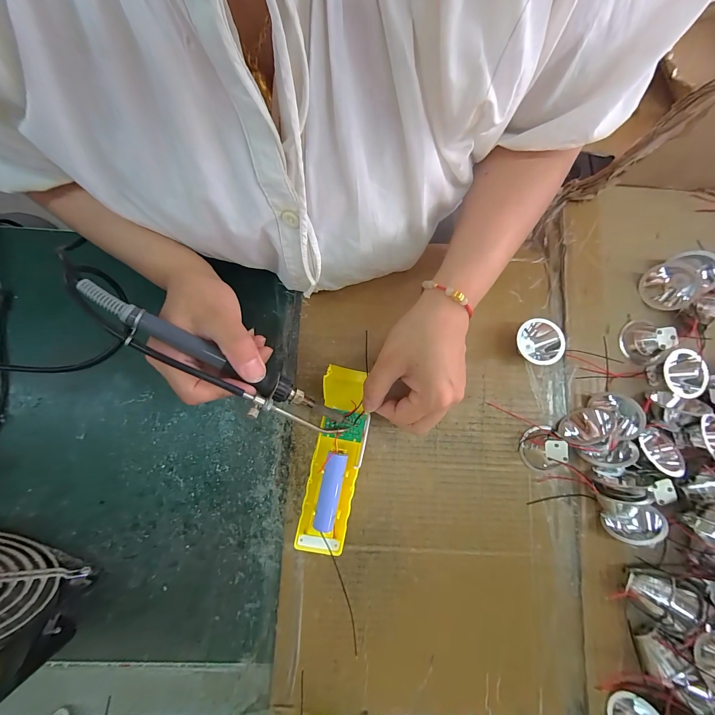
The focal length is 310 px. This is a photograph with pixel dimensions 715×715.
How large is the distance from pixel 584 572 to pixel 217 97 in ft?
1.455

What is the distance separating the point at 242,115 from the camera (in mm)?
171

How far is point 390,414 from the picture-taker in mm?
259

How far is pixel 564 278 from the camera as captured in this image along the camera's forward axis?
1.029 feet

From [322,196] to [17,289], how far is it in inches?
12.94

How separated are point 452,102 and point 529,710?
0.446m

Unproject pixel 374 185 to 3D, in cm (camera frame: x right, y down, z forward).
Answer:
(1.1, -11.2, 20.5)

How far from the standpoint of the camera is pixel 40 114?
15.9 centimetres

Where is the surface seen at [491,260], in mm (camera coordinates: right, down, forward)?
(101, -73, 237)

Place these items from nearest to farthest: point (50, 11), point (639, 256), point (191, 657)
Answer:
point (50, 11), point (191, 657), point (639, 256)

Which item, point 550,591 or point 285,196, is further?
point 550,591

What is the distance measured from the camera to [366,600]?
27.5 cm

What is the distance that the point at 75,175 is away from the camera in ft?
0.637

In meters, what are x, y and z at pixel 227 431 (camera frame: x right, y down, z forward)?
(-0.125, 0.071, 0.302)

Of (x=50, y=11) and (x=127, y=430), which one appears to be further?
(x=127, y=430)

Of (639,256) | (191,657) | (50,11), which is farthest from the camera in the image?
(639,256)

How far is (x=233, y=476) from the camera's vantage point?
295 millimetres

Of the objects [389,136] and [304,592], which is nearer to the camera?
[389,136]

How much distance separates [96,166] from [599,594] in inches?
19.66

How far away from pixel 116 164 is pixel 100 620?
34.7 centimetres

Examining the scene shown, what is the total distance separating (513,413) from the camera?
0.307 metres

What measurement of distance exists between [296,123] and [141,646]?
401 millimetres

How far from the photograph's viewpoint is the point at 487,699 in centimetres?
26.3
